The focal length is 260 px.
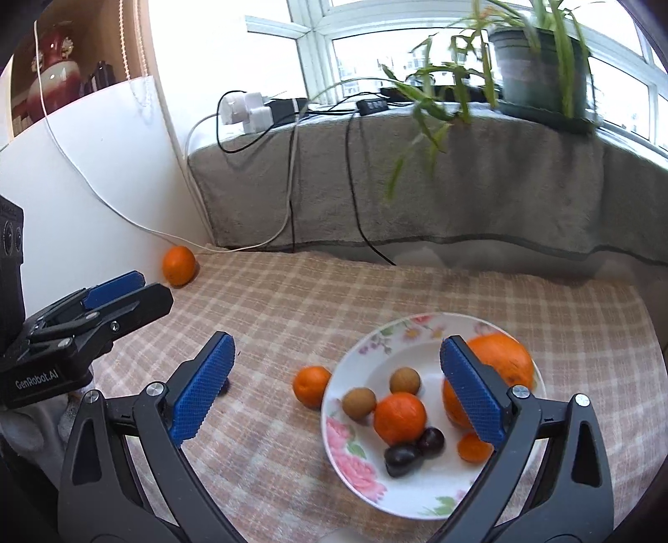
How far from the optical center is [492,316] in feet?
0.79

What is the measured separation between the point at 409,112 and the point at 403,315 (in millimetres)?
231

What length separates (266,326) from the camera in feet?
0.97

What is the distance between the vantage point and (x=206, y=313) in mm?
332

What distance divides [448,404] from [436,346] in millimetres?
66

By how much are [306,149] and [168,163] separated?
295mm

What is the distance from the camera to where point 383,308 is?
0.29 m

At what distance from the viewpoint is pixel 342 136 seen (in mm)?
285

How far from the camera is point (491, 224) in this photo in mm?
279

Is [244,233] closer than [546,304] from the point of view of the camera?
No

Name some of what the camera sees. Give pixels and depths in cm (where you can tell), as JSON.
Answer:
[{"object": "white wall panel", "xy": [118, 153]}, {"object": "potted plant", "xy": [539, 71]}, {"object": "loose mandarin", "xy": [311, 386], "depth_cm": 19.4}, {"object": "floral plate", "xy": [422, 499]}, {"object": "tiny orange fruit", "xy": [473, 449], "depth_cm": 12.6}]

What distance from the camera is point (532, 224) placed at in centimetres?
23.6

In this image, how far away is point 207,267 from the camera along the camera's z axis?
0.43 m

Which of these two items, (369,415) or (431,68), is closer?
(431,68)

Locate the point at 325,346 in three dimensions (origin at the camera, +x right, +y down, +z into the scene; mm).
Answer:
(-11, 86, 259)

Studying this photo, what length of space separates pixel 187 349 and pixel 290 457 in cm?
19.7

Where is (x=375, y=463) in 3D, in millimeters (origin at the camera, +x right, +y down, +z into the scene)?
(29, 143, 141)

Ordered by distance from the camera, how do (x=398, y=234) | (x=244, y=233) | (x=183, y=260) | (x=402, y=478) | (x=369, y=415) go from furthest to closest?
(x=244, y=233)
(x=183, y=260)
(x=398, y=234)
(x=369, y=415)
(x=402, y=478)
